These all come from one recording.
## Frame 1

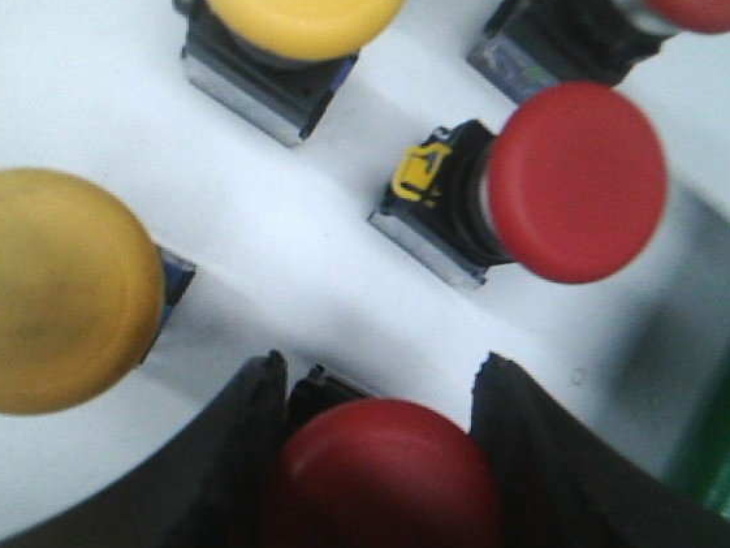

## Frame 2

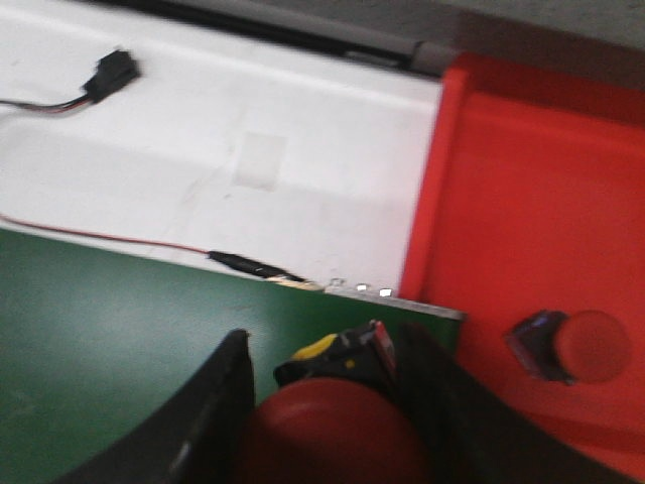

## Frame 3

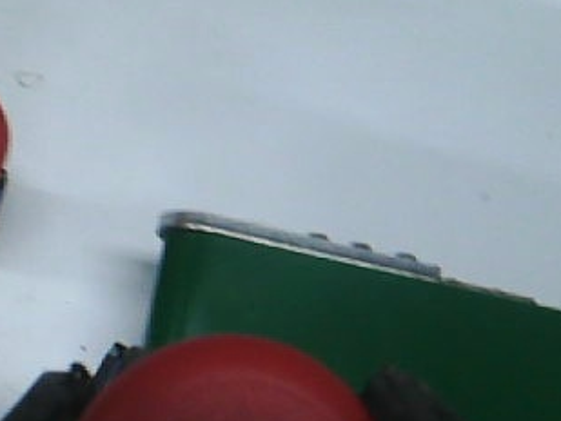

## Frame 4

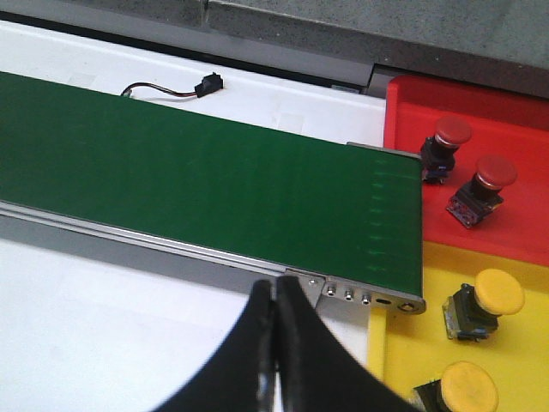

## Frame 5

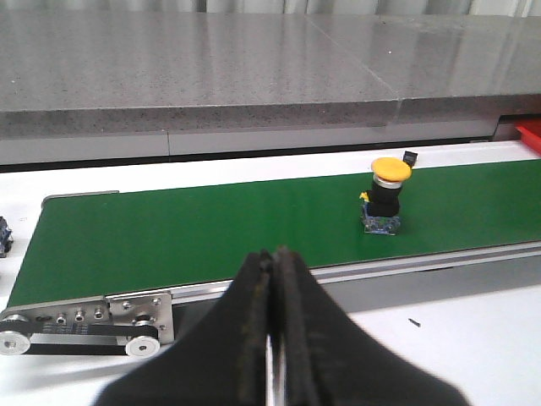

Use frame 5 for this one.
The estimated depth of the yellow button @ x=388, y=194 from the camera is 411 millimetres.
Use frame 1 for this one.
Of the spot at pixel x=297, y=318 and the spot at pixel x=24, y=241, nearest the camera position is the spot at pixel x=24, y=241.
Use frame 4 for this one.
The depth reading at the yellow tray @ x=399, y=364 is 369 millimetres.
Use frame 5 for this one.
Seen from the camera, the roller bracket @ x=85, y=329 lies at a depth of 329 millimetres.
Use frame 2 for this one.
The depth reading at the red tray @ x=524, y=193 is 349 millimetres.
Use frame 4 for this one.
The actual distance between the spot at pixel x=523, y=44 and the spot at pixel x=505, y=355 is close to 363 millimetres.
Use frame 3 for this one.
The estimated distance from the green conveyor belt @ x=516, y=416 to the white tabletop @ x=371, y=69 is 155 millimetres.
